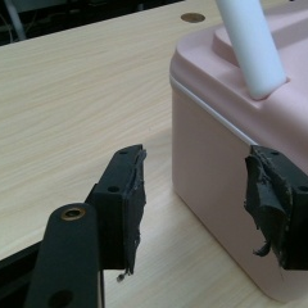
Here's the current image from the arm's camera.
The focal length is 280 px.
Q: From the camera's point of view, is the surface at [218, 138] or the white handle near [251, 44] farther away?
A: Farther: the surface at [218, 138]
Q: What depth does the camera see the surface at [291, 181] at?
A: I'd say 76 mm.
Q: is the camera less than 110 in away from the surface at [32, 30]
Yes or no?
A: Yes
